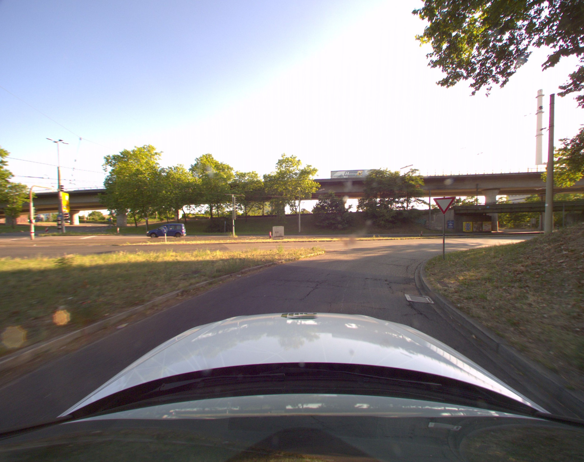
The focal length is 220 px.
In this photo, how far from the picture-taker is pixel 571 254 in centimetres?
547

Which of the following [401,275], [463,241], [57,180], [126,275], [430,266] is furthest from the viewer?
[57,180]

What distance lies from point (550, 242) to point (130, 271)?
43.8 ft

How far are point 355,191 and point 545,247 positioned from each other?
61336 millimetres

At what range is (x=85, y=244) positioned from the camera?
18138mm

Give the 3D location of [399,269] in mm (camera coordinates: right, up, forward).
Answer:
(4149, -1558, 8776)

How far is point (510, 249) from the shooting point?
8521mm

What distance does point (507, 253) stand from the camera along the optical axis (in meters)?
7.97

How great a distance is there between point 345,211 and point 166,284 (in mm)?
49896

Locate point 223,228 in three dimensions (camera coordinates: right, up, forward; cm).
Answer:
(-1533, 31, 4625)

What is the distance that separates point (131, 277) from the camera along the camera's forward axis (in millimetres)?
5870

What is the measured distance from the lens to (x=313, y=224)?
5600 cm

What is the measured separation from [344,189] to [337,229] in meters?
19.5

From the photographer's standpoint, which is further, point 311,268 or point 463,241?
point 463,241

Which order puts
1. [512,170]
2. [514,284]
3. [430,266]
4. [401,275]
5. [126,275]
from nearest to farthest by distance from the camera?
1. [514,284]
2. [126,275]
3. [401,275]
4. [430,266]
5. [512,170]

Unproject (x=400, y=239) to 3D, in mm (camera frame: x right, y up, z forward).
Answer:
(13478, -1249, 28218)

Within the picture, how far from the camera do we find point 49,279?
17.8 feet

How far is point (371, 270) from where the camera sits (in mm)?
8322

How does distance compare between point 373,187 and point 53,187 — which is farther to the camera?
point 373,187

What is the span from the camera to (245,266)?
8074 mm

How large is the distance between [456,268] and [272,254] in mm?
7940

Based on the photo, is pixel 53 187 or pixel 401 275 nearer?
pixel 401 275

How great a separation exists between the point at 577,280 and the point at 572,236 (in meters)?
3.84
